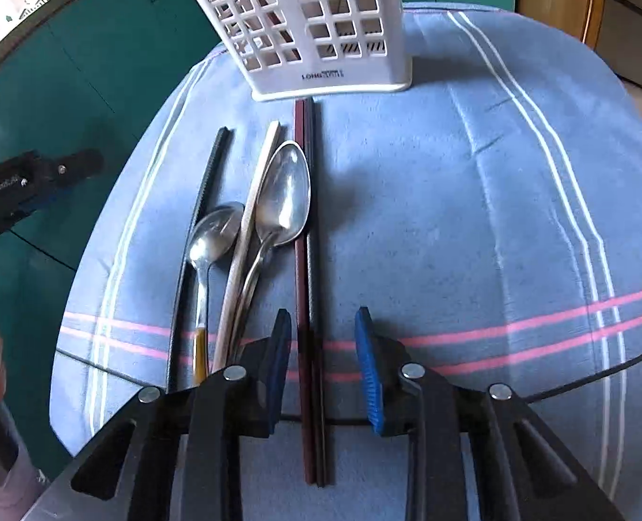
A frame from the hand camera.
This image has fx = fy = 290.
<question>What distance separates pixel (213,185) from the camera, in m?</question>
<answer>The depth is 0.192 meters.</answer>
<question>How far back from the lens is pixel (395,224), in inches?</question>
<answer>Roughly 5.8 inches from the viewpoint.</answer>
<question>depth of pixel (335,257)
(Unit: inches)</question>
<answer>Roughly 5.8 inches from the viewpoint.</answer>
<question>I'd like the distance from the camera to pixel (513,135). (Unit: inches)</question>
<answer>Estimated at 5.7 inches.</answer>
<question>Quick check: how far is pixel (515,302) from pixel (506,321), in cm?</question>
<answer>1.0 centimeters or so.</answer>
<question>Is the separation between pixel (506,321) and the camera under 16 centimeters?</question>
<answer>Yes.</answer>
